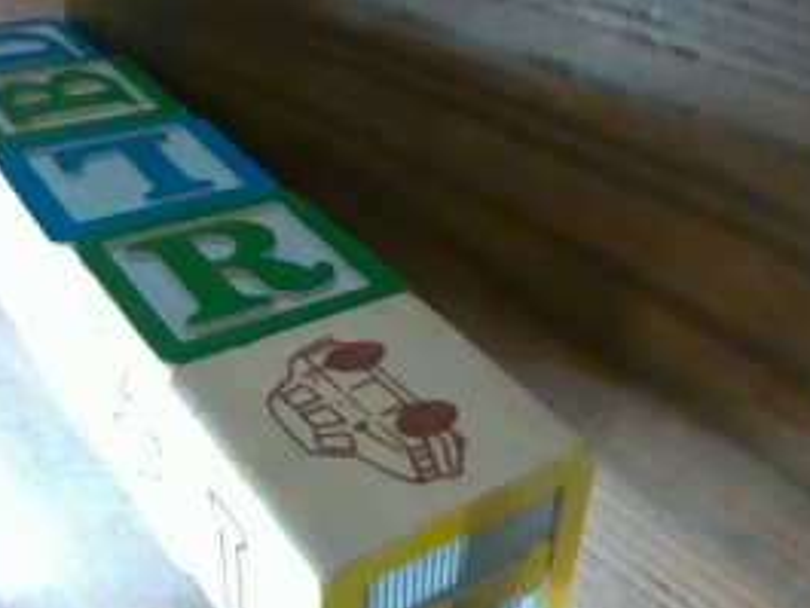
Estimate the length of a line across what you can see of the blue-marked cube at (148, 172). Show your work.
Real size ≈ 2.9 cm
Endpoints: (24, 195), (243, 155)
Size in pixels = √((243 - 24)² + (195 - 155)²) = 223 px
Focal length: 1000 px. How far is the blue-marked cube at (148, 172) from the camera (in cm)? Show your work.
Distance from the camera = focal length × real size / size in pixels = 1000 × 2.9 / 223 = 13.0 cm
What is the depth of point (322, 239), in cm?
12.3
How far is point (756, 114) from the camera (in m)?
0.092
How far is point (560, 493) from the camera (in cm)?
9.6
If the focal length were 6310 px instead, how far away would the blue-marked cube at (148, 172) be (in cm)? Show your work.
Distance from the camera = focal length × real size / size in pixels = 6310 × 2.9 / 223 = 82.1 cm
